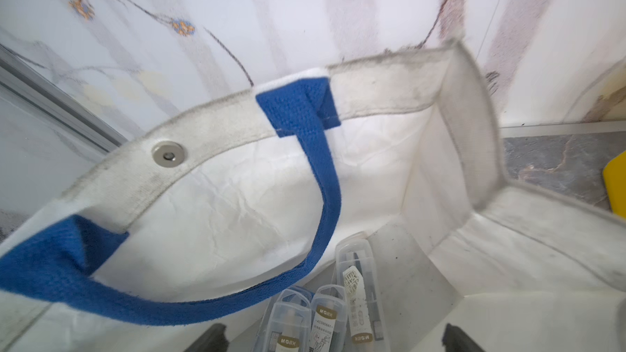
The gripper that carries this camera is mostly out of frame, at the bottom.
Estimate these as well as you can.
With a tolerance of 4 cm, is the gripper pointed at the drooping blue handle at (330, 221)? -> Yes.
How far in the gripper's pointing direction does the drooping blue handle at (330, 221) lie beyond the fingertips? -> Approx. 0.115 m.
